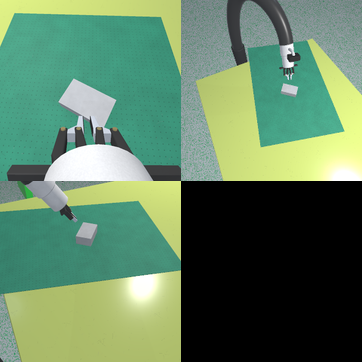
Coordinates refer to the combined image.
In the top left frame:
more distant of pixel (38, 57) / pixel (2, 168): pixel (38, 57)
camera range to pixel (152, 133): 21 cm
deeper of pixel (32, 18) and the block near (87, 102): pixel (32, 18)
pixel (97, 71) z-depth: 25 cm
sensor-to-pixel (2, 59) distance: 24 cm
